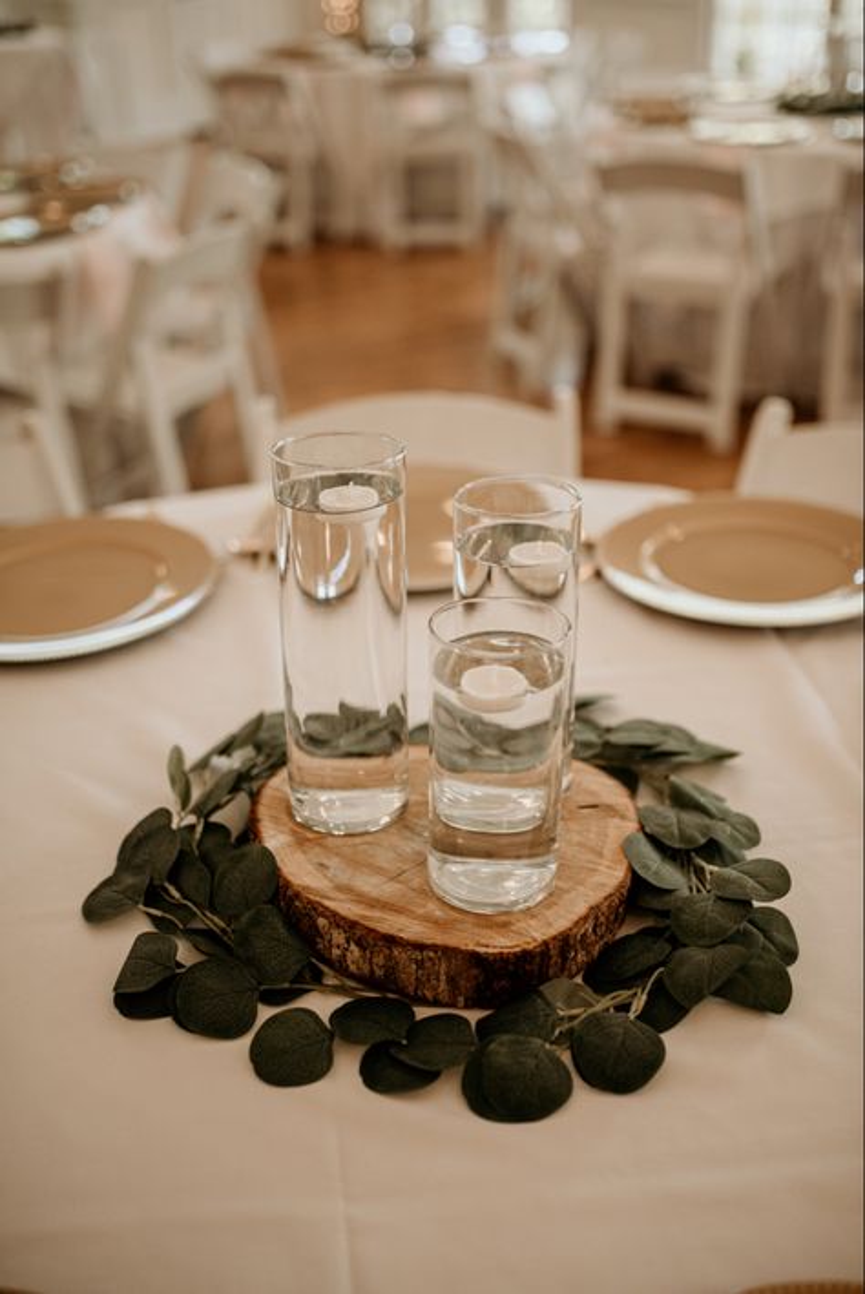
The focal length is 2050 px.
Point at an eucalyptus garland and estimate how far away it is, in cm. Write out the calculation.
Position in the image: (504, 1041)
Endpoints: (88, 920), (794, 937)
Size in the image = √((794 − 88)² + (937 − 920)²) = 706 px
Actual size ≈ 48.4 cm
Distance = focal length × actual size / size in the image = 2050 × 48.4 / 706 = 140.5 cm
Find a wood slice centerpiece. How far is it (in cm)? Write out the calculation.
Position in the image: (431, 933)
Endpoints: (281, 897), (625, 900)
Size in the image = √((625 − 281)² + (900 − 897)²) = 344 px
Actual size ≈ 23.6 cm
Distance = focal length × actual size / size in the image = 2050 × 23.6 / 344 = 140.6 cm
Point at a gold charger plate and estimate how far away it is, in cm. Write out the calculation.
Position in the image: (433, 524)
Endpoints: (424, 592), (438, 468)
Size in the image = √((438 − 424)² + (592 − 468)²) = 125 px
Actual size ≈ 12.2 cm
Distance = focal length × actual size / size in the image = 2050 × 12.2 / 125 = 200.1 cm
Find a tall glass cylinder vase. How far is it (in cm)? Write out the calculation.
Position in the image: (342, 626)
Endpoints: (338, 433), (349, 831)
Size in the image = √((349 − 338)² + (831 − 433)²) = 398 px
Actual size ≈ 28.2 cm
Distance = focal length × actual size / size in the image = 2050 × 28.2 / 398 = 145.3 cm
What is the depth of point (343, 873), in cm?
144.1
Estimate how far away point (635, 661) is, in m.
1.786
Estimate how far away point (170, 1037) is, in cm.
138.1
